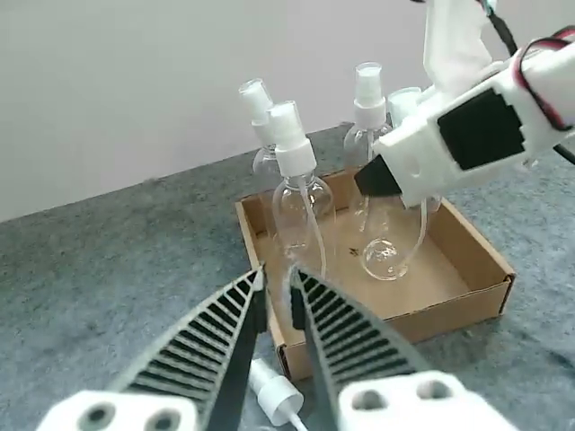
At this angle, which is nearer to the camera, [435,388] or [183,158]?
[435,388]

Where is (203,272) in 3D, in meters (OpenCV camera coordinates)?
(-0.071, 0.049, 0.342)

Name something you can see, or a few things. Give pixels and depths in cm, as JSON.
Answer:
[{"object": "box", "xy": [422, 314], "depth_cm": 24.4}]

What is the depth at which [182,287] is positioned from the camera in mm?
332

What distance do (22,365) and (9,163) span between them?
21.9cm

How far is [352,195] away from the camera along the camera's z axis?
36.6 centimetres

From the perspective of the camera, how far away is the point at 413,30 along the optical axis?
45.0cm

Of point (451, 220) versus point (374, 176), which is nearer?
point (374, 176)

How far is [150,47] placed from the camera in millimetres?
386

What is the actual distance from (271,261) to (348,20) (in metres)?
0.27

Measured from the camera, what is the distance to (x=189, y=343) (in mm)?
94

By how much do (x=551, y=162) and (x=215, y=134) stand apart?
0.34m

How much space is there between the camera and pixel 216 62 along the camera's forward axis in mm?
412

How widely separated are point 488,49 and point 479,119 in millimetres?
397

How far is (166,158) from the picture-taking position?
458 mm

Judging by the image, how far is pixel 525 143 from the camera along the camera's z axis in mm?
155

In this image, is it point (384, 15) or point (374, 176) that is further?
point (384, 15)

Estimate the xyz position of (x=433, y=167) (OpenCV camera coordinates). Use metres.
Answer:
(0.066, -0.022, 0.185)
